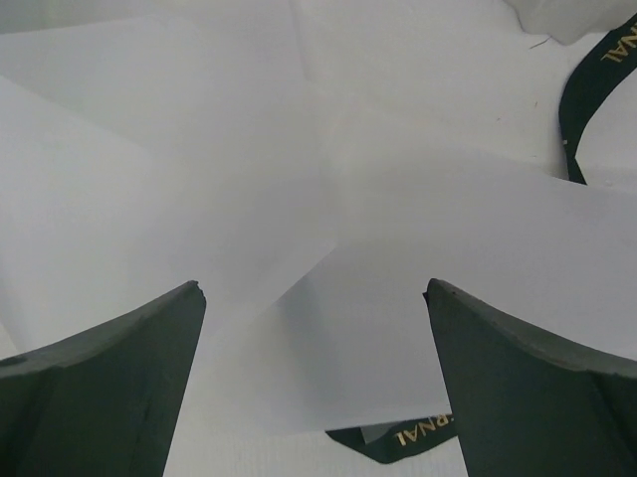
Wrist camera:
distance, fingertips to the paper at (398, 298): 10.9 centimetres
